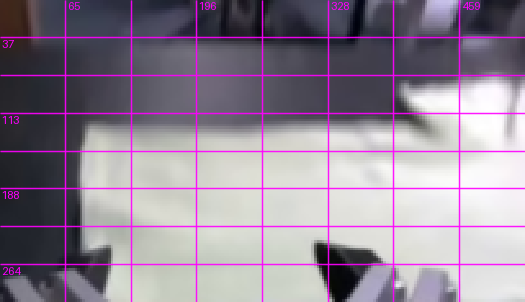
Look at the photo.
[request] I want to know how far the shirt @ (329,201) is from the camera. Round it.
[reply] 46 cm.
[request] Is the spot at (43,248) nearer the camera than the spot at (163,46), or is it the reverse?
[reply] The spot at (43,248).
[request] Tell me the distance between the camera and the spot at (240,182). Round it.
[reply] 47 cm.
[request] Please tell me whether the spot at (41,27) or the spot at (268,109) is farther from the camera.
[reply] The spot at (41,27).
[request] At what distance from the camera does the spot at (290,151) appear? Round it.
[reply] 52 cm.
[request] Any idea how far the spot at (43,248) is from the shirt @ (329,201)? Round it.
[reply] 23 cm.
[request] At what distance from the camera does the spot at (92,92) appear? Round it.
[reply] 56 cm.
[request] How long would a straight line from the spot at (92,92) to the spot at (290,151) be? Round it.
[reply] 22 cm.
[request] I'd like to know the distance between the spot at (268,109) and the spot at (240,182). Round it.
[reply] 13 cm.
